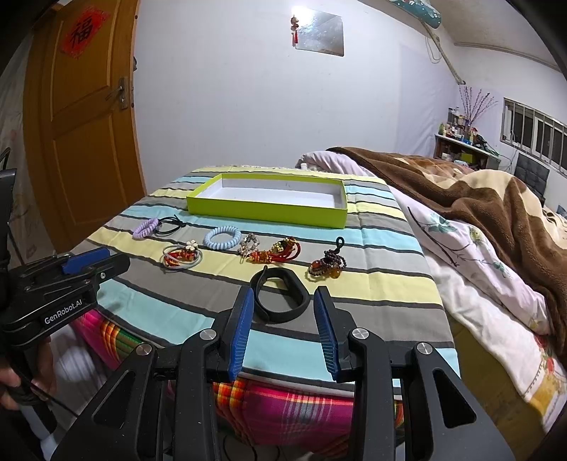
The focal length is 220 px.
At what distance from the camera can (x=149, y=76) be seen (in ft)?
3.01

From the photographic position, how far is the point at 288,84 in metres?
1.22

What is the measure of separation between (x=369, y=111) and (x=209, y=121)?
1.25 metres

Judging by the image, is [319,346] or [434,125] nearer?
[319,346]

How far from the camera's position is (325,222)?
13.13 inches

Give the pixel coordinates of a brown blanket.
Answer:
(496,202)

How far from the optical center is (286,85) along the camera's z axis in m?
1.22

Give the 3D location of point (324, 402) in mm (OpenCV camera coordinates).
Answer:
(31, 119, 123)

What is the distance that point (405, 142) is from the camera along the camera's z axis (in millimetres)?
1718

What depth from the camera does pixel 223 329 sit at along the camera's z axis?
0.271 feet

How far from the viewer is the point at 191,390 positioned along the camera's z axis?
1.94 inches

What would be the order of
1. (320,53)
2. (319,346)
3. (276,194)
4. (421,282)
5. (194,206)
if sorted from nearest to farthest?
(319,346) → (421,282) → (194,206) → (276,194) → (320,53)

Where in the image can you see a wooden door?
(85, 124)

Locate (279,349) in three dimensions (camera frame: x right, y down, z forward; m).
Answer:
(-0.002, 0.093, 0.166)

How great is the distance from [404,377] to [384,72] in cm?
207.8

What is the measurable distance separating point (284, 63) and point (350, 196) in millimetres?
1295

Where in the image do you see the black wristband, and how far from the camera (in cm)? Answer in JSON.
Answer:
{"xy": [280, 300], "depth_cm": 21.5}

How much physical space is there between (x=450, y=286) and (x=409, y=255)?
22.5 cm

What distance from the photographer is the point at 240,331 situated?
84mm

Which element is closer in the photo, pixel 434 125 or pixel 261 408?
pixel 261 408
